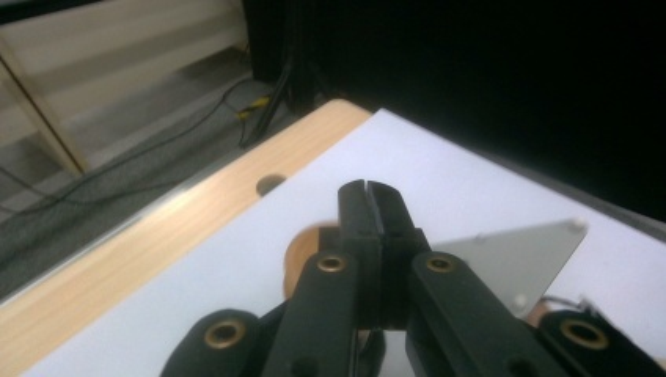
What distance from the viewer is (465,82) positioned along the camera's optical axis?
38.42 inches

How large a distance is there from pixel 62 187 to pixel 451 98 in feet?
4.95

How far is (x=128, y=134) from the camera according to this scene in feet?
5.20

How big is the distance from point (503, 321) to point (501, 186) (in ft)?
1.63

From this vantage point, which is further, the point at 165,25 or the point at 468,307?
the point at 165,25

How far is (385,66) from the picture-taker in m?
1.20

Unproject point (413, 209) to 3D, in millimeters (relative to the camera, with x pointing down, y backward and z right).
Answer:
(28, -465, 110)

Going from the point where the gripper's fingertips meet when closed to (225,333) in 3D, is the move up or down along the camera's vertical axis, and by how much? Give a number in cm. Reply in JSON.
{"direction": "down", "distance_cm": 1.8}

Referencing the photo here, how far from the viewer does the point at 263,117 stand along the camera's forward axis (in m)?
1.53

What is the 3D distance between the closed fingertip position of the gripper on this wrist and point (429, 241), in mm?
342

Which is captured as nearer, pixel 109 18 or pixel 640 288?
pixel 640 288

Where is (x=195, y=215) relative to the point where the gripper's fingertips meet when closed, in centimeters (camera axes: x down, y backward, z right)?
(3.0, -35.4, -19.9)

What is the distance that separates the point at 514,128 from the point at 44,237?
158.8 cm

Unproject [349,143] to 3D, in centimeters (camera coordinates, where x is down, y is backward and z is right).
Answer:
(-7.3, -55.0, 2.6)

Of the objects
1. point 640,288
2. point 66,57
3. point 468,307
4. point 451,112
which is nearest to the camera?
point 468,307

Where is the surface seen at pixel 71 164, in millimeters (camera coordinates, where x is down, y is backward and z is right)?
(-99, -1354, -1049)

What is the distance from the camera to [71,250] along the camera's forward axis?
3.871ft

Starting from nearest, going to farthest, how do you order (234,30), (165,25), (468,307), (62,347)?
(468,307), (62,347), (165,25), (234,30)

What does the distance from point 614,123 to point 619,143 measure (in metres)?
0.05

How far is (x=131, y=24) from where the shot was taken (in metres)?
1.29

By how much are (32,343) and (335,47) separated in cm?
130.1

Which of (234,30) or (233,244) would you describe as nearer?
(233,244)

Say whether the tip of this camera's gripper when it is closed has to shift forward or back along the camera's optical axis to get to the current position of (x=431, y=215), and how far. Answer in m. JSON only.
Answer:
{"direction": "forward", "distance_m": 0.345}

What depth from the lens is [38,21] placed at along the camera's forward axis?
1069 mm

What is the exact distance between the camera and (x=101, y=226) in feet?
4.10

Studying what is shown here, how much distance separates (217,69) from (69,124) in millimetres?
794

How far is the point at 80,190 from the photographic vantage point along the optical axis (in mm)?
1354
